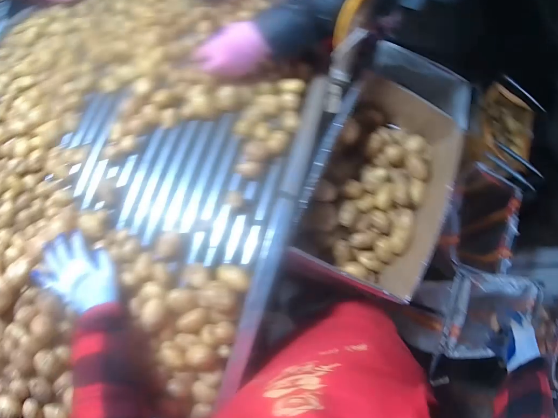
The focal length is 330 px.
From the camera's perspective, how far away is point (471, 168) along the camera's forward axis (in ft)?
2.427

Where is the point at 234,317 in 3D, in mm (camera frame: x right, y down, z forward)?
(-65, 163, 474)

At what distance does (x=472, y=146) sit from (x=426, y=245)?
0.330 metres

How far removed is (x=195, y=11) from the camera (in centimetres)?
65.7

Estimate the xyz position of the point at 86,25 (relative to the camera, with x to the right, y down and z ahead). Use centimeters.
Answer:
(-47.1, -46.0, 62.6)

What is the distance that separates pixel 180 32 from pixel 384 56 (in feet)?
1.667

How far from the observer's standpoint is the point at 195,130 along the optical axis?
0.624 metres

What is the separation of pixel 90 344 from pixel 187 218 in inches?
11.19

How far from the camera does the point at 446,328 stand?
1.948 feet

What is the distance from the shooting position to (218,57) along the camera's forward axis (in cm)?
54.5

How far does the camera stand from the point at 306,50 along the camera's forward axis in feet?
1.953

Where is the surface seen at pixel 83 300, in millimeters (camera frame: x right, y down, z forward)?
(-303, 143, 435)

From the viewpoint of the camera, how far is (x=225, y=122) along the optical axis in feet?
2.074

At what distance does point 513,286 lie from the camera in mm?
633

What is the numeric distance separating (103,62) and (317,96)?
0.478 m

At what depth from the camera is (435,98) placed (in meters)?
0.727
